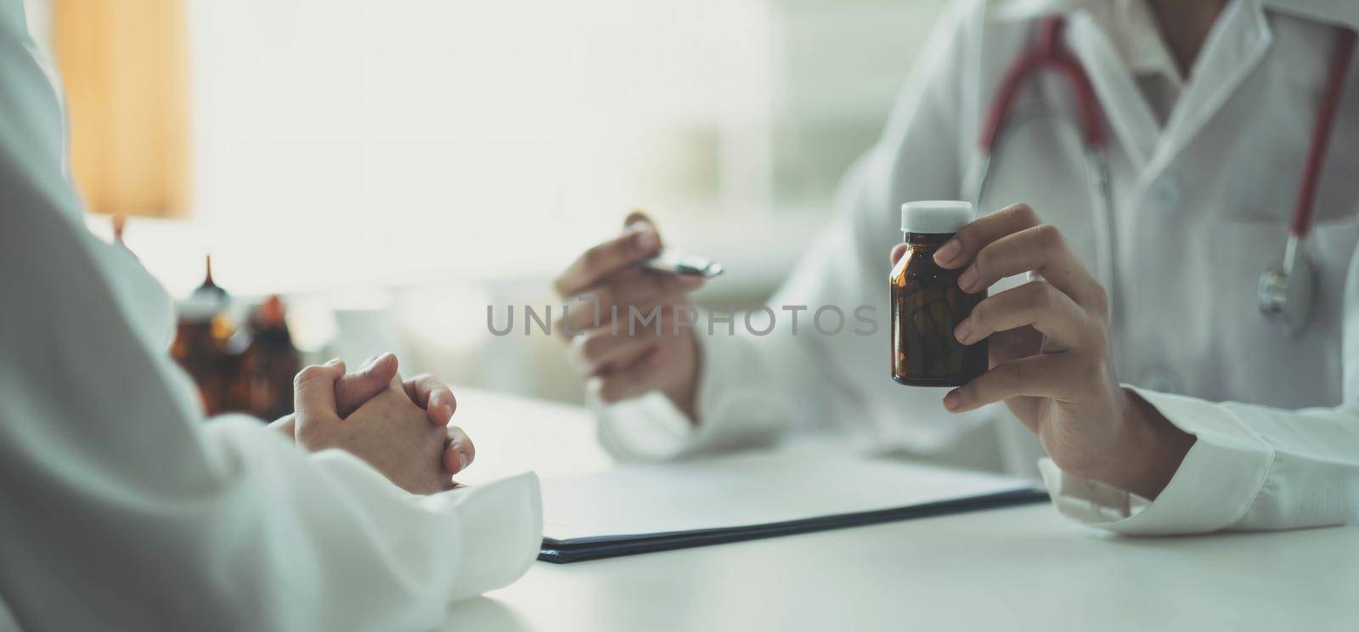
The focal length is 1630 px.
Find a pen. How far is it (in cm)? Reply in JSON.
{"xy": [683, 264], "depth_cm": 90.6}
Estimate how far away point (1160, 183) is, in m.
1.005
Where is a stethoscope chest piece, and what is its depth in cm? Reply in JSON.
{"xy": [1288, 290], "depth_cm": 92.7}
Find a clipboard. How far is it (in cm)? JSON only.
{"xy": [751, 502], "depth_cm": 84.3}
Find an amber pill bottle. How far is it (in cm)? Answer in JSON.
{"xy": [931, 302], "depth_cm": 70.4}
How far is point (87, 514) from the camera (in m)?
0.553
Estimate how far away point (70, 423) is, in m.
0.555
